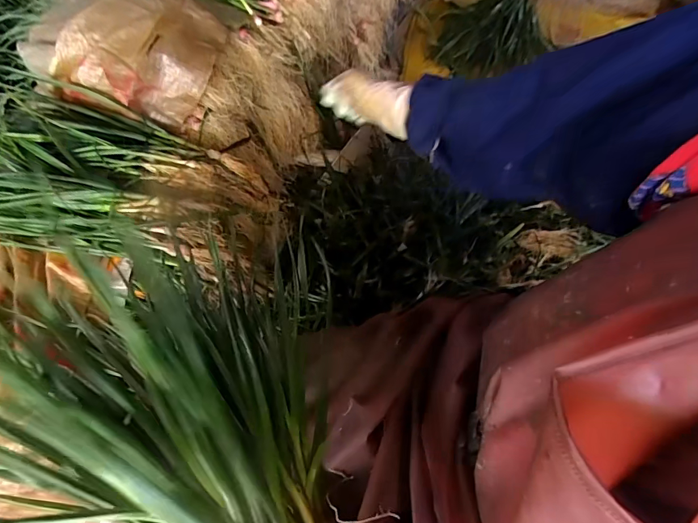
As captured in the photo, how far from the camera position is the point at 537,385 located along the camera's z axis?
0.805 ft

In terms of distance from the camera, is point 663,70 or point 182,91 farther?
point 182,91

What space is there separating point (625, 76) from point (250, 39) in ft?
2.072

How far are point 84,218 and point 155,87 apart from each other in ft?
0.782

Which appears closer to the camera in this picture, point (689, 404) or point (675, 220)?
point (689, 404)

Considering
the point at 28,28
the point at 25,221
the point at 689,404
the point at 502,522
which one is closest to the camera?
the point at 689,404

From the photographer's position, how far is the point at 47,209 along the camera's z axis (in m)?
0.577

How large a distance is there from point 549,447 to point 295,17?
826 mm

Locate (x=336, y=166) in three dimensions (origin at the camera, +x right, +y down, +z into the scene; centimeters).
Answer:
(-3.4, -21.3, 95.7)

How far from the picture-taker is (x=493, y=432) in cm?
27.7

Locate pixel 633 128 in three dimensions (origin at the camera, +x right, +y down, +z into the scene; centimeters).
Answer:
(17.6, -8.1, 27.9)

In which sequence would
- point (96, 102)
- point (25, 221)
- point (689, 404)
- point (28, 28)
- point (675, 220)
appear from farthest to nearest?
point (28, 28)
point (96, 102)
point (25, 221)
point (675, 220)
point (689, 404)

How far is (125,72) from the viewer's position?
0.634 meters

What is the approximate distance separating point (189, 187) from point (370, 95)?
0.973 ft

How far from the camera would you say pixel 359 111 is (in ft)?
1.964

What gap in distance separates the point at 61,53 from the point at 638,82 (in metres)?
0.755

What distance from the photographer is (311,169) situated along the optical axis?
938 millimetres

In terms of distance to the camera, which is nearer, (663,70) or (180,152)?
(663,70)

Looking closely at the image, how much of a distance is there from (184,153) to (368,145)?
1.505 feet

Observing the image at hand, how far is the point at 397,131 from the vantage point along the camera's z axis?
0.580 metres

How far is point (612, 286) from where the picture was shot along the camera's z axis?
0.778ft

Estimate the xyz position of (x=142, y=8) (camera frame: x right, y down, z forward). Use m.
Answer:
(-0.328, -0.392, 0.656)

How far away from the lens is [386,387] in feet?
1.474
